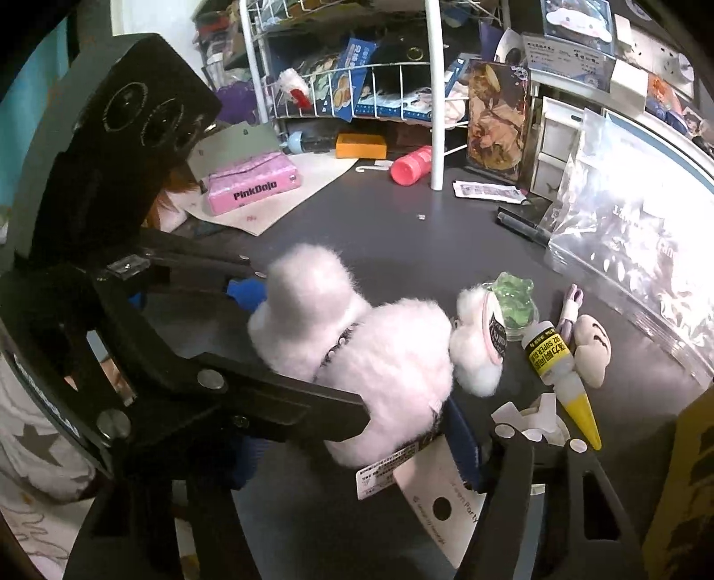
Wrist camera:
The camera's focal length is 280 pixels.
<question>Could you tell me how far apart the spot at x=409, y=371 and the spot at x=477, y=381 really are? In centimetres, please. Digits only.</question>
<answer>3.3</answer>
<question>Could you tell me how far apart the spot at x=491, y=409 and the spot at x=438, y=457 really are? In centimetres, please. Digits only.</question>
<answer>5.1</answer>
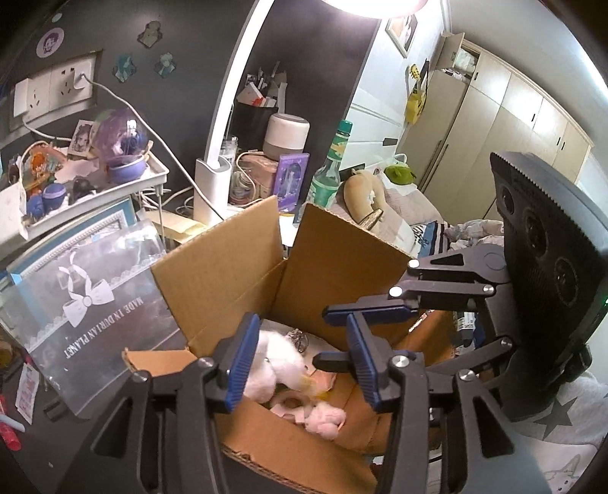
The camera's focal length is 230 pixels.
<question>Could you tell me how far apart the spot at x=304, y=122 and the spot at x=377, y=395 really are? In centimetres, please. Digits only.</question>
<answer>49.8</answer>
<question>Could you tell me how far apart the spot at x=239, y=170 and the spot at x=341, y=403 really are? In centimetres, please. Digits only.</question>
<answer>44.8</answer>
